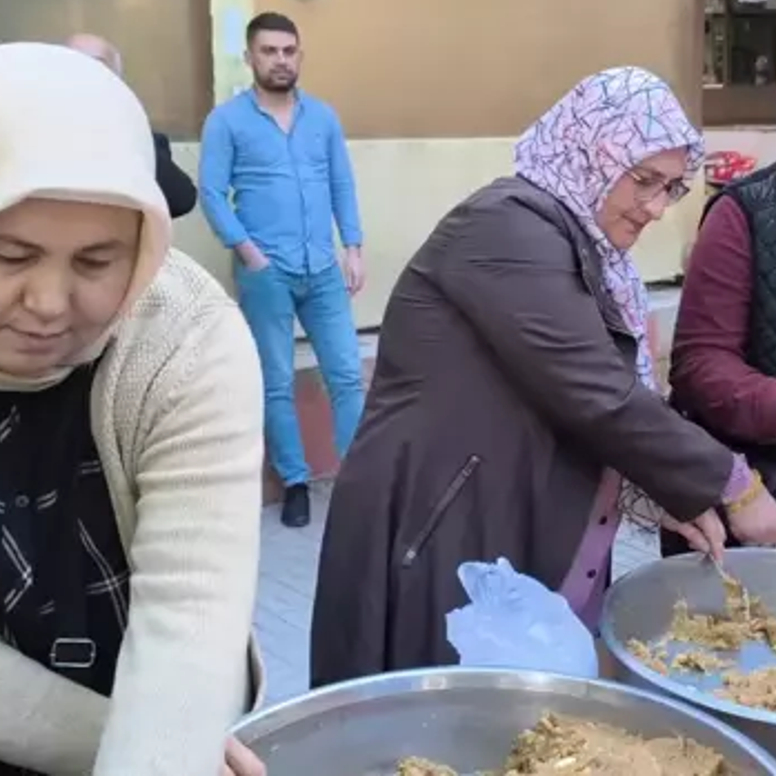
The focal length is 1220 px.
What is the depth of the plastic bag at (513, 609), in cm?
134.9
